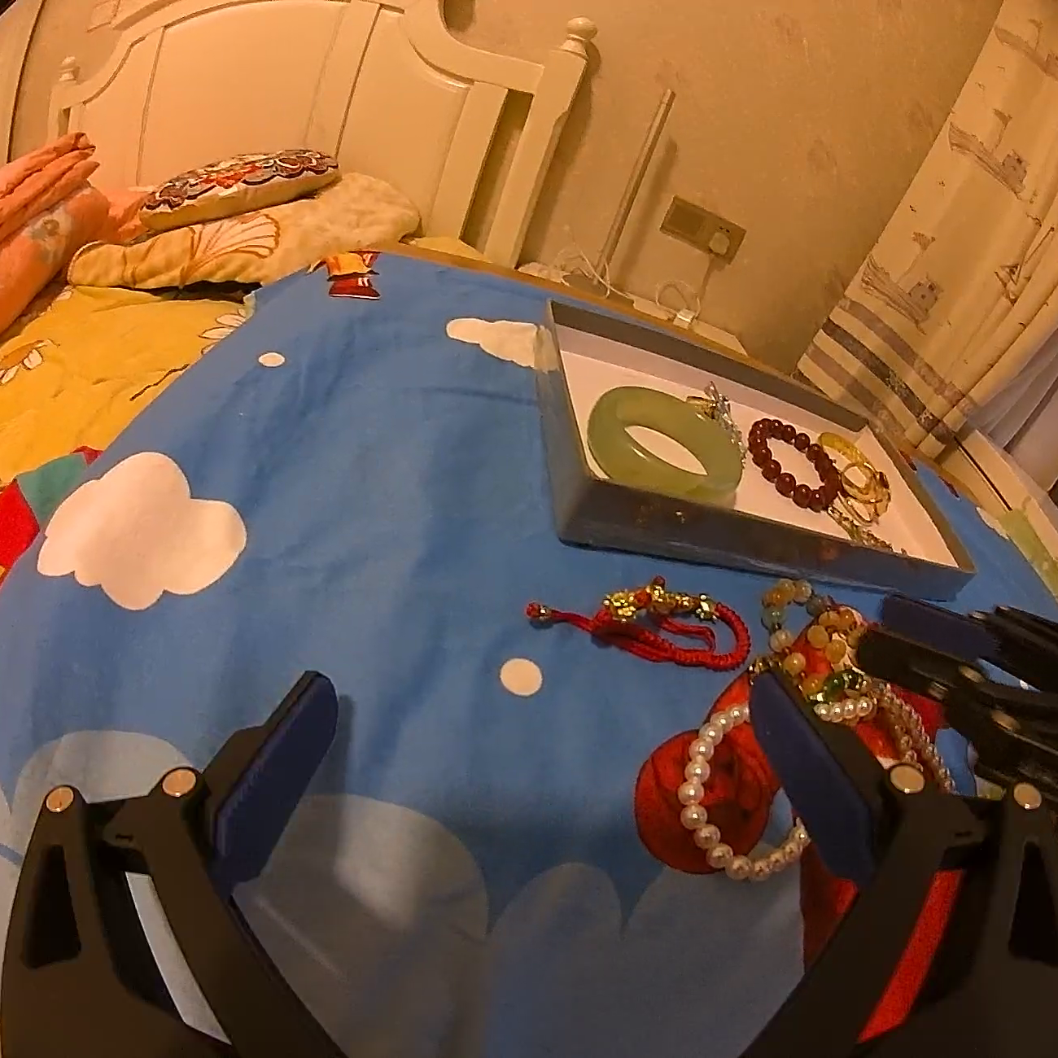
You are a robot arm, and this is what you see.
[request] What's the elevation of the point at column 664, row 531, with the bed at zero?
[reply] 0.015 m
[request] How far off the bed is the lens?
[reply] 0.128 m
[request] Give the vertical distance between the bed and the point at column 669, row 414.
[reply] 0.015 m
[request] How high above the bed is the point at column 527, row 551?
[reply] 0.000 m
